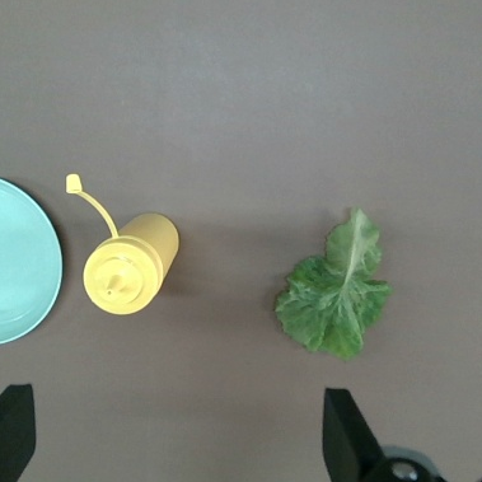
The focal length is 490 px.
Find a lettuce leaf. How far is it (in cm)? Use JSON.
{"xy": [331, 302], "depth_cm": 54.8}
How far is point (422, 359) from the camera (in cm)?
57.1
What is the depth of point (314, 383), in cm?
58.1
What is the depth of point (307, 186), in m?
0.546
